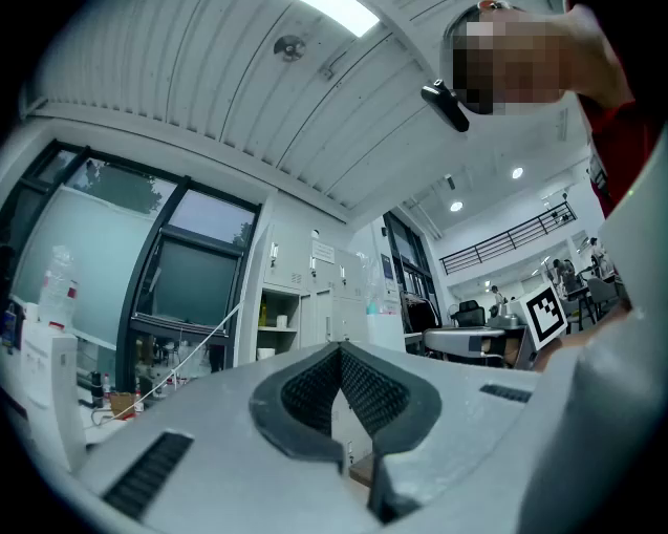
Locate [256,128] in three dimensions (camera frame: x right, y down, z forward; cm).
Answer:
(-81.7, -145.2, 124.1)

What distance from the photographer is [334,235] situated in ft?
7.290

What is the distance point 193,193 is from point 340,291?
201.1 cm

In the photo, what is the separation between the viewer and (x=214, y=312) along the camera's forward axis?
1.279 meters

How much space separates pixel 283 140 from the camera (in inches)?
55.42

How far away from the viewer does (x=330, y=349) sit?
9.8 centimetres

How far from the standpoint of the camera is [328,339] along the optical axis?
770 mm

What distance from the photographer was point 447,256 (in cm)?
597.2

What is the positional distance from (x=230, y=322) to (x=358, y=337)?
111.0 centimetres

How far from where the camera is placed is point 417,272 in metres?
4.787

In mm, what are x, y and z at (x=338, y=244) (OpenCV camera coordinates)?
(59, -311, 2213)

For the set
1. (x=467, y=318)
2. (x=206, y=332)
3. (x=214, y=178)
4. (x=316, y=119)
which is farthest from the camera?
(x=467, y=318)

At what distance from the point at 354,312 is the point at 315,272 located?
1.584 feet

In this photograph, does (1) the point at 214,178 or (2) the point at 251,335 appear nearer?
(2) the point at 251,335

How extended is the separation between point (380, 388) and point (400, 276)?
13.205ft

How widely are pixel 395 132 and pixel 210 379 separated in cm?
213.3

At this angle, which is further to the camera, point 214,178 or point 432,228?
point 432,228

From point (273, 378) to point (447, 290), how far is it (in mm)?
7359

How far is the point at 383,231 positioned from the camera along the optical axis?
3.339m

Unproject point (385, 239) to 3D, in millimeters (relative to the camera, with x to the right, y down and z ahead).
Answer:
(1097, -582, 3263)

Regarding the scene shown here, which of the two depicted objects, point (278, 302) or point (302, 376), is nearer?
point (302, 376)

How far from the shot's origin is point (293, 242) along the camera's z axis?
1105mm

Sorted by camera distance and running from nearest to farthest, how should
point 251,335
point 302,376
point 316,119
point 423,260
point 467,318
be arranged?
point 302,376, point 251,335, point 316,119, point 467,318, point 423,260
